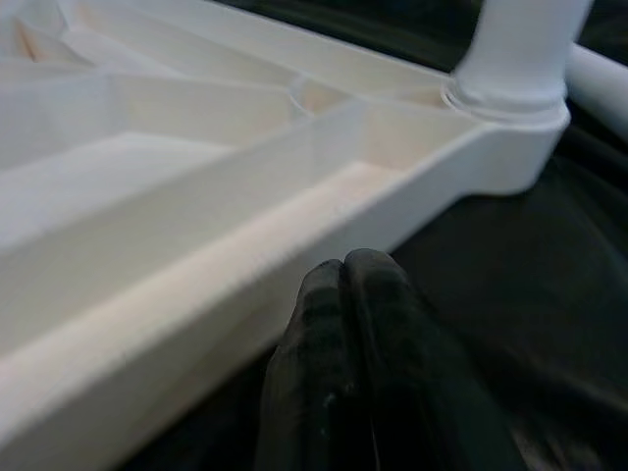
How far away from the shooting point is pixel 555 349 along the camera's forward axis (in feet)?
0.399

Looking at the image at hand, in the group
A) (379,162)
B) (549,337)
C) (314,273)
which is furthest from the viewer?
(379,162)

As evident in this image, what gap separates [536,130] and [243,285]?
139 millimetres

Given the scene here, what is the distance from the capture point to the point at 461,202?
18.3cm

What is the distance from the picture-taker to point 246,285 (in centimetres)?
10.3

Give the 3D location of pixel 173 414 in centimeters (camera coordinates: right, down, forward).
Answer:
(-3.6, 4.7, 10.1)

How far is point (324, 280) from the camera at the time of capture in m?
0.080

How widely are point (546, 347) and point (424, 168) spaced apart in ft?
0.241

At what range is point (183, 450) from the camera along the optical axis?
0.319ft

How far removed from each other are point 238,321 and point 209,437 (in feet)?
0.095

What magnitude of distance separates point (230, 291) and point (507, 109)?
137mm

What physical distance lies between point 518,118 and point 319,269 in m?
0.125

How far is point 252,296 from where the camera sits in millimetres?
104

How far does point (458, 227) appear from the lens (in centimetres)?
16.3

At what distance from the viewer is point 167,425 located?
100 millimetres

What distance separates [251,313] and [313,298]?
37 millimetres

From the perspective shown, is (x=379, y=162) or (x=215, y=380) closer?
(x=215, y=380)

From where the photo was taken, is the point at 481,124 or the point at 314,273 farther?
the point at 481,124

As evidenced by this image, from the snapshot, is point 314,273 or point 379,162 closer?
point 314,273

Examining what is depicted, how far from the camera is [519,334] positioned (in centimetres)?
12.5

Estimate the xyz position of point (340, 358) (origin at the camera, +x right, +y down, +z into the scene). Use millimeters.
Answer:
(4, 19, 60)

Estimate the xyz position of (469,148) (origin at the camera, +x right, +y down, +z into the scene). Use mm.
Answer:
(63, -34, 161)

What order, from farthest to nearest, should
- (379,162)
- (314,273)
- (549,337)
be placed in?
(379,162) → (549,337) → (314,273)
